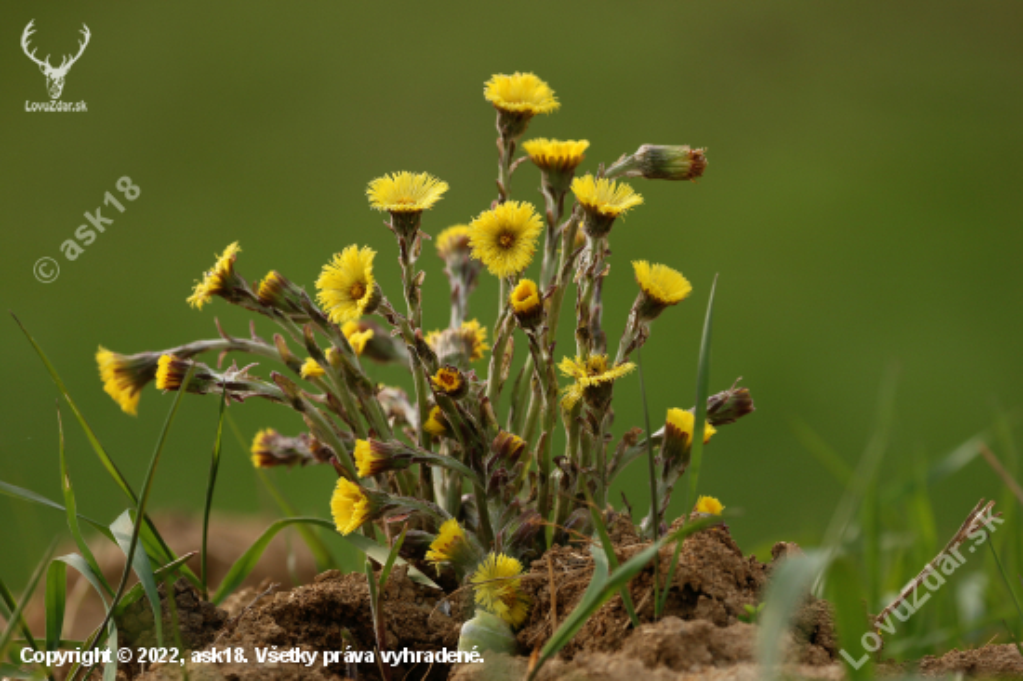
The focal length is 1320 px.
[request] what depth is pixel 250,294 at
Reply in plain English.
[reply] Pixel 250,294 sits 414mm from the camera.
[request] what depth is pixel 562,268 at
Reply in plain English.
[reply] Pixel 562,268 sits 414mm from the camera.
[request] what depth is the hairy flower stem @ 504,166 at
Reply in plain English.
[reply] The hairy flower stem @ 504,166 sits 422mm from the camera.
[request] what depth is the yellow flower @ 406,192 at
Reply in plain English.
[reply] The yellow flower @ 406,192 sits 404mm from the camera.
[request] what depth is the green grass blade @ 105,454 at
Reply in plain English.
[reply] The green grass blade @ 105,454 sits 405mm from the camera.
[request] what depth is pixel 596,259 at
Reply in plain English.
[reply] Pixel 596,259 sits 403mm from the camera.
